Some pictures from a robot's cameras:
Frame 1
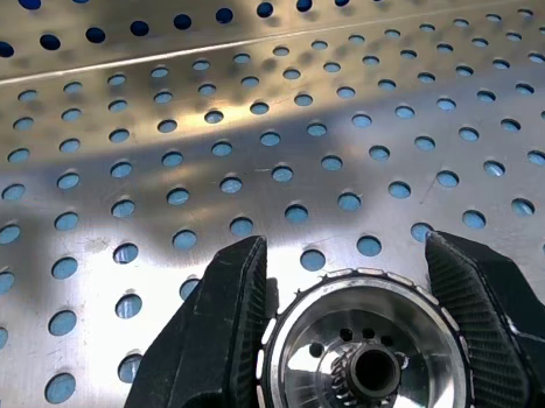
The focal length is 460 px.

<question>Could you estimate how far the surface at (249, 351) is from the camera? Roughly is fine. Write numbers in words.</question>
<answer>eight centimetres</answer>
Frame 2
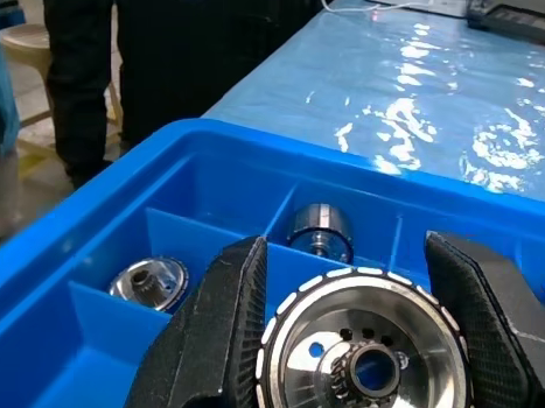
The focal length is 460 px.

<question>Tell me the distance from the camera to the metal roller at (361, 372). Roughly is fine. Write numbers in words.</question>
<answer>eight centimetres</answer>
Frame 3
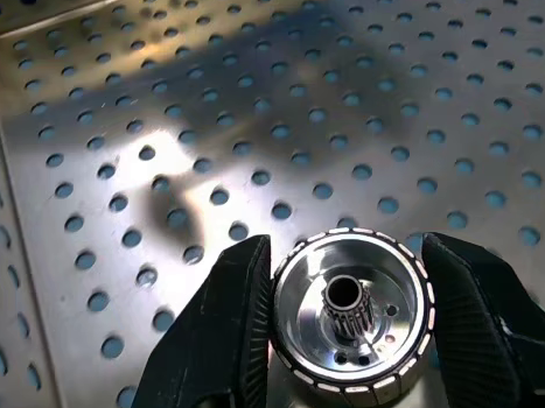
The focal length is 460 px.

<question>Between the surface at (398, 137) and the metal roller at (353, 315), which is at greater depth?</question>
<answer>the surface at (398, 137)</answer>
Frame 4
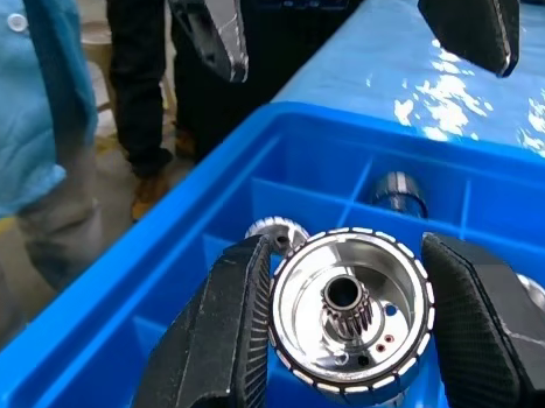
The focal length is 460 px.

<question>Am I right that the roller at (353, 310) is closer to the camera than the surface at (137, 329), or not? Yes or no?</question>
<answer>yes</answer>
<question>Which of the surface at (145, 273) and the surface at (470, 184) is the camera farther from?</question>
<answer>the surface at (470, 184)</answer>
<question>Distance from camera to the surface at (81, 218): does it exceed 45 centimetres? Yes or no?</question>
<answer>yes</answer>
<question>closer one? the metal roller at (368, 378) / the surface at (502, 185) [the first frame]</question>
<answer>the metal roller at (368, 378)</answer>
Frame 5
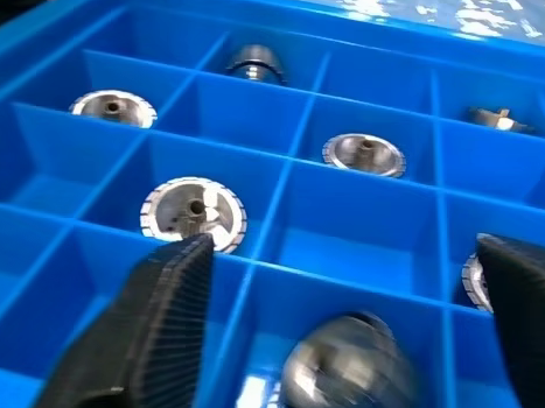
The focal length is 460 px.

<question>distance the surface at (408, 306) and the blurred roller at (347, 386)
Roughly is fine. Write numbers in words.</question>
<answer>three centimetres</answer>
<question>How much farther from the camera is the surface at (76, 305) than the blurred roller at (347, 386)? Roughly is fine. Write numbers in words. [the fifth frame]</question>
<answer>three centimetres</answer>
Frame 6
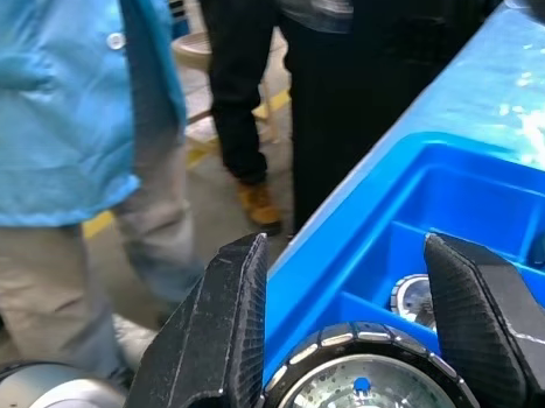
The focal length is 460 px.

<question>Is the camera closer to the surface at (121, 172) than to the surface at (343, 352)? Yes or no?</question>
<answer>no</answer>
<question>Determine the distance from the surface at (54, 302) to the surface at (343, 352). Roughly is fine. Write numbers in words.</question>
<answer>seventy-one centimetres</answer>
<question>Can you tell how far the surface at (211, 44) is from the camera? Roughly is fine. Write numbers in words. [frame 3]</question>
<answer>twenty centimetres</answer>
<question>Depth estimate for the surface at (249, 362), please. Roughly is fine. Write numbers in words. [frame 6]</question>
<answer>seven centimetres</answer>
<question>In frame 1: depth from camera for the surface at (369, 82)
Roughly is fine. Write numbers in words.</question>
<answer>sixteen centimetres</answer>
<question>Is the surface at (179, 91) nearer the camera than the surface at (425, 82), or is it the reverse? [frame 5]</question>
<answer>the surface at (179, 91)</answer>
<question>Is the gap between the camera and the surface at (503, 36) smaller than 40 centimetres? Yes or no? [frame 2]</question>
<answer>no</answer>
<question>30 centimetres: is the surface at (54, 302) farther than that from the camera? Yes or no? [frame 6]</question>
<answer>yes</answer>
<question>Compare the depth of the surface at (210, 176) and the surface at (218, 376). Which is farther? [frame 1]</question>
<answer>the surface at (210, 176)</answer>
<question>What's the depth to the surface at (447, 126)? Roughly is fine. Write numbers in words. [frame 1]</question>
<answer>fifteen centimetres</answer>
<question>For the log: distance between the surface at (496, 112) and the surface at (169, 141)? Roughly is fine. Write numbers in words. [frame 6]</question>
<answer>fifty-five centimetres</answer>
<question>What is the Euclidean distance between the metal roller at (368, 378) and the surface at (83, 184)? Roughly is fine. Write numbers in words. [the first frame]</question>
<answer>ten centimetres</answer>
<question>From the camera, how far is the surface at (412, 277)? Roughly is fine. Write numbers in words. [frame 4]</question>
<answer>nine centimetres</answer>
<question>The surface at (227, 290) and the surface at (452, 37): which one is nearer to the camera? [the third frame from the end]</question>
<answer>the surface at (227, 290)</answer>
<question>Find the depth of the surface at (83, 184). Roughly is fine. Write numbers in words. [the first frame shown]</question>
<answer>fourteen centimetres</answer>
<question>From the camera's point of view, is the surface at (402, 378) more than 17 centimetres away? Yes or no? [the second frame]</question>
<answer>no</answer>
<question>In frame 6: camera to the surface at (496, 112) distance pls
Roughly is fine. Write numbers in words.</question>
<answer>thirty-eight centimetres</answer>
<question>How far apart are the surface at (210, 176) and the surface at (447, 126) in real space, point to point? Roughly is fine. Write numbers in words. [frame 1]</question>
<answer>eight centimetres</answer>
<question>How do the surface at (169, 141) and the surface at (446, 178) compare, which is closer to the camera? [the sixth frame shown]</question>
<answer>the surface at (446, 178)</answer>
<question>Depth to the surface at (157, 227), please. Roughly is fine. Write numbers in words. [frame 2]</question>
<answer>twenty-one centimetres</answer>
